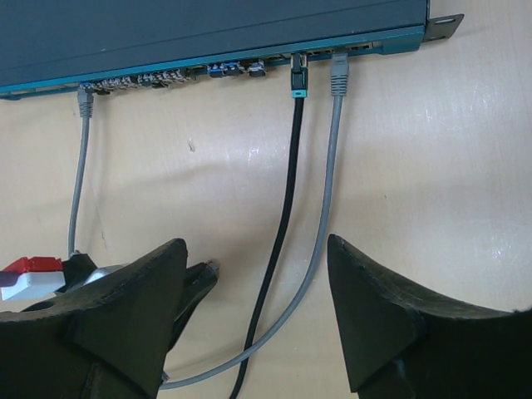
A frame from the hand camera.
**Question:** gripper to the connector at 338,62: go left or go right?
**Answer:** From the hand's current position, the connector at 338,62 is to the right.

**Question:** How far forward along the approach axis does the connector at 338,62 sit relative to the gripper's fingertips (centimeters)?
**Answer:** To be level with the connector at 338,62, the gripper must still advance 15.0 cm.

